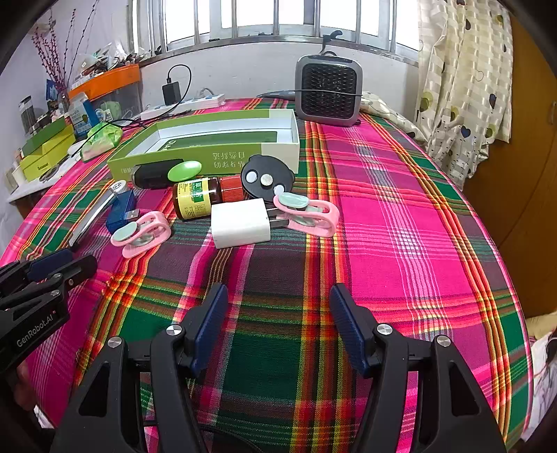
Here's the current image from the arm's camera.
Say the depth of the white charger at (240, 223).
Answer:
Roughly 14.1cm.
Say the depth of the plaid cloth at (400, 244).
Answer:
Roughly 15.1cm.
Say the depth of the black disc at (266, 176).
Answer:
Roughly 17.1cm.
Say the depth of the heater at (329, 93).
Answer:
Roughly 30.0cm.
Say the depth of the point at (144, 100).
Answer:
Roughly 61.5cm.
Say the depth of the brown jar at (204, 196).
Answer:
Roughly 15.4cm.
